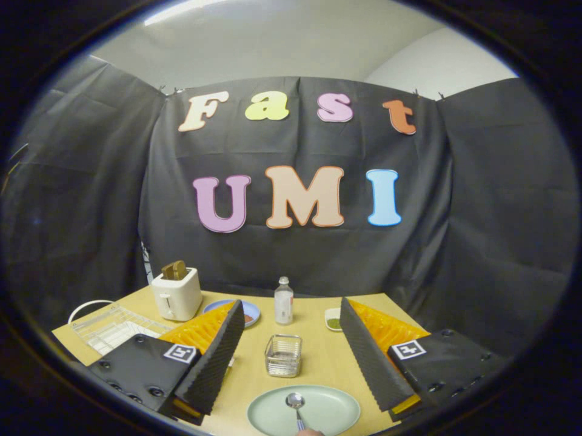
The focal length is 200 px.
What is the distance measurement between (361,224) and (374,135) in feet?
1.807

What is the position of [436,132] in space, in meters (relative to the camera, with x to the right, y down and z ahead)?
(0.866, -0.601, 0.841)

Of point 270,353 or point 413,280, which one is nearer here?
point 270,353

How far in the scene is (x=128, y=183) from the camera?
87.0 cm

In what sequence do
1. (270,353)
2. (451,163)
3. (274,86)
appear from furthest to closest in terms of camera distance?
(274,86), (451,163), (270,353)

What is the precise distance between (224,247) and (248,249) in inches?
4.89

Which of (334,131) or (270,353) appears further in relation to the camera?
(334,131)

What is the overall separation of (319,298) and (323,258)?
0.705 feet

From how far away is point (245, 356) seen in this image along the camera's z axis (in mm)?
400

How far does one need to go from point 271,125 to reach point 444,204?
1028 mm

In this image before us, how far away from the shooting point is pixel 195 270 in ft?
2.221

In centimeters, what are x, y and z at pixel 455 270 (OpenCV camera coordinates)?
(84.1, 29.6, 71.8)

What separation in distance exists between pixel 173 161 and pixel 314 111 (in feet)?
2.744

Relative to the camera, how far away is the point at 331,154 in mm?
904

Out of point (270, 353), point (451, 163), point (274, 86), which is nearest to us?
point (270, 353)

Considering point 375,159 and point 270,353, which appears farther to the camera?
point 375,159

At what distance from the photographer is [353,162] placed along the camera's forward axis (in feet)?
2.959

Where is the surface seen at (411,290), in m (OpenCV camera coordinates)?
(0.631, 0.427, 0.831)

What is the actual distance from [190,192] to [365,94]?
1.178m

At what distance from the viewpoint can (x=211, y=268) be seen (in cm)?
92.1

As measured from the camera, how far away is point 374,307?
2.164ft

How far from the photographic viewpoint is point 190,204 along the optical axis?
3.047 feet

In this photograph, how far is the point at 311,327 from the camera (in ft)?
1.831
